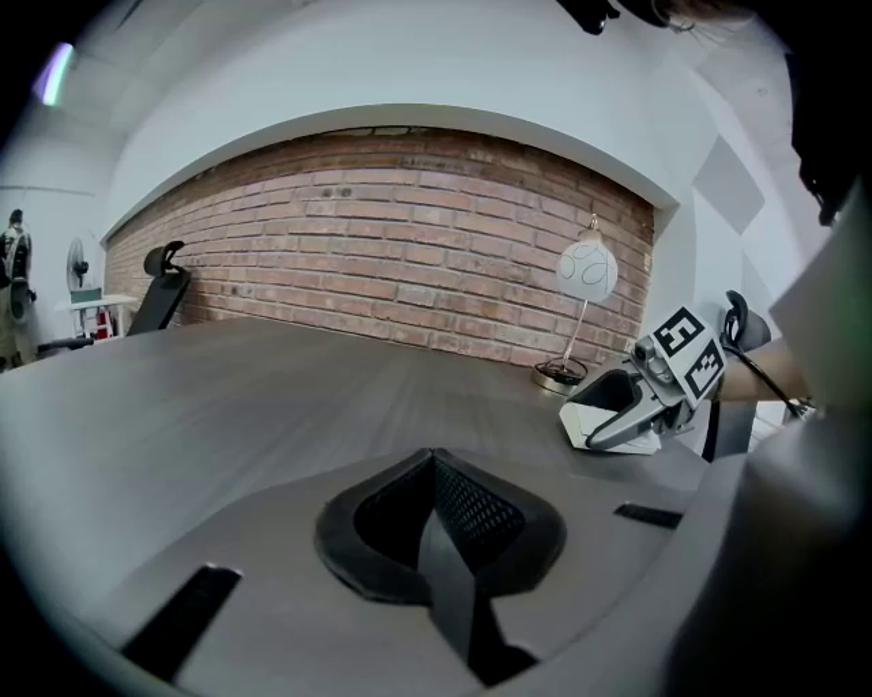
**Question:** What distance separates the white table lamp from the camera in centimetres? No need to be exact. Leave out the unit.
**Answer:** 33

